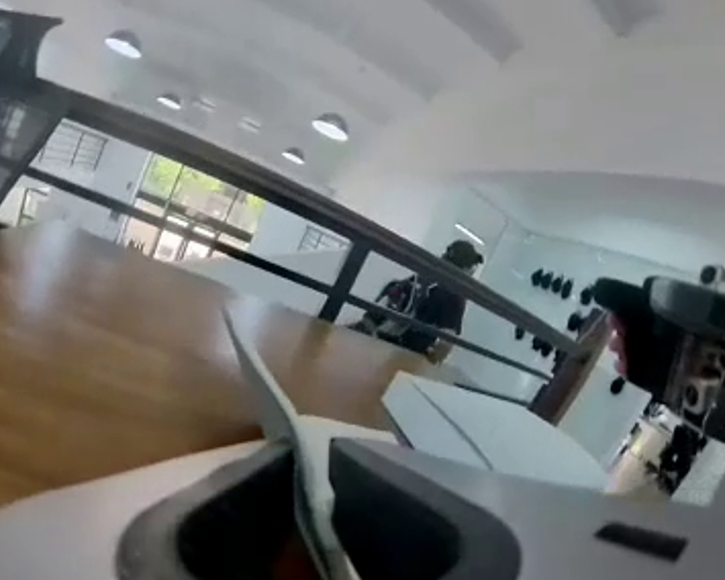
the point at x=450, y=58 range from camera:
324.9 centimetres
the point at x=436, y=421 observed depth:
36.9 centimetres
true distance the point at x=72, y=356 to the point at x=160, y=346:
10.4 centimetres
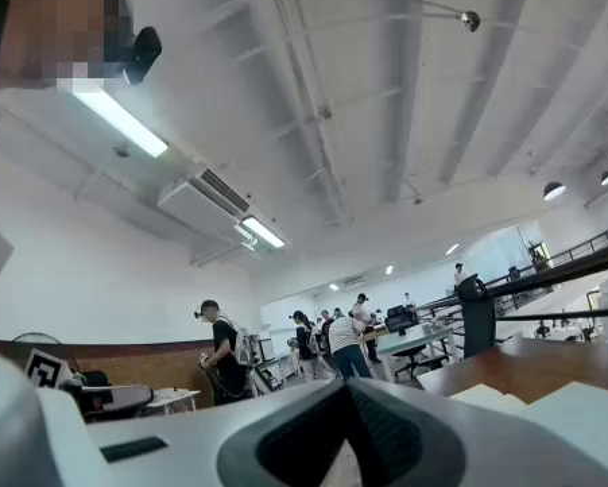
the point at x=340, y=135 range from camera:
283.5 centimetres
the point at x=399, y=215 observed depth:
441.8 centimetres
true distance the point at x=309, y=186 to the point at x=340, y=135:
103.4 centimetres
